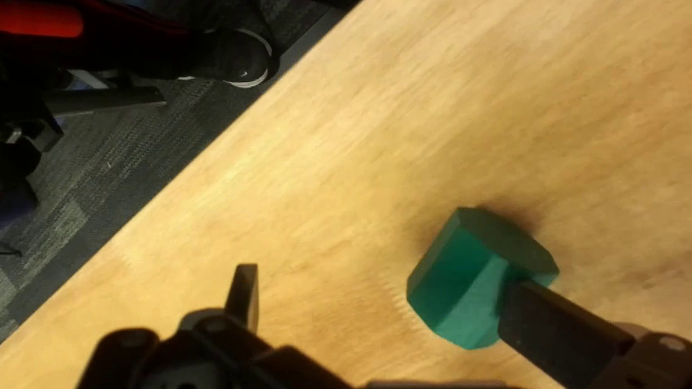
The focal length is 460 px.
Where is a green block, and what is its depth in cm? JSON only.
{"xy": [484, 255], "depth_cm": 14.8}
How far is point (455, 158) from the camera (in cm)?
17.9
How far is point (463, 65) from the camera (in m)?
0.167
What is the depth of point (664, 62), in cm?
14.4
